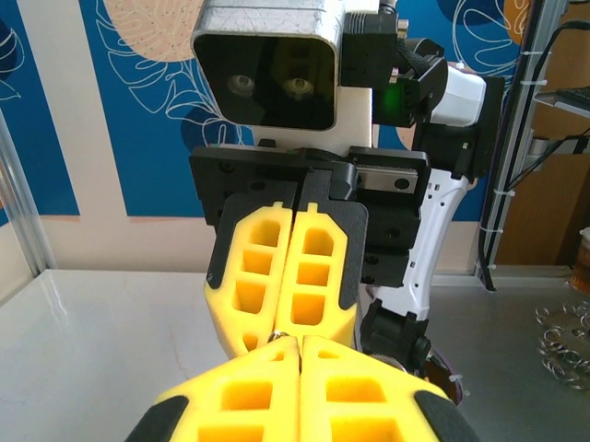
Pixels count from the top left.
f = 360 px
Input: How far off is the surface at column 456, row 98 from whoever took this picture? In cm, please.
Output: Depth: 37.2 cm.
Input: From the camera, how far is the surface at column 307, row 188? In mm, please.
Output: It's about 139 mm away.
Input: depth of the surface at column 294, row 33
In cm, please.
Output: Maybe 9.5 cm.
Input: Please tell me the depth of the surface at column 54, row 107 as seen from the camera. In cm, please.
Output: The camera is 72.0 cm from the surface at column 54, row 107.
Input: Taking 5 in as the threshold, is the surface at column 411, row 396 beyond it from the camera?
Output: no
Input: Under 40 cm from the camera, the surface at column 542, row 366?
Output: no
